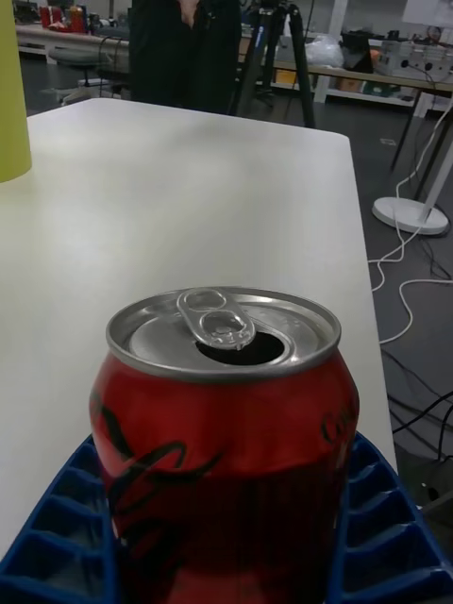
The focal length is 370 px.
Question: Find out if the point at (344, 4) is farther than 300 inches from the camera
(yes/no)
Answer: no

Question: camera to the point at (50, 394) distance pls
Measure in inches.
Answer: ~8.6 inches

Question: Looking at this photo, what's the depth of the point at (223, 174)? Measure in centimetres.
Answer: ~54.5 centimetres

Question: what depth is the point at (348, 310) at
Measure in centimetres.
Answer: ~31.8 centimetres

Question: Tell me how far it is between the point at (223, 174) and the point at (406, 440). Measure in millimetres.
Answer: ~981 millimetres

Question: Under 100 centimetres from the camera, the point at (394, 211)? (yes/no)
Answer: no

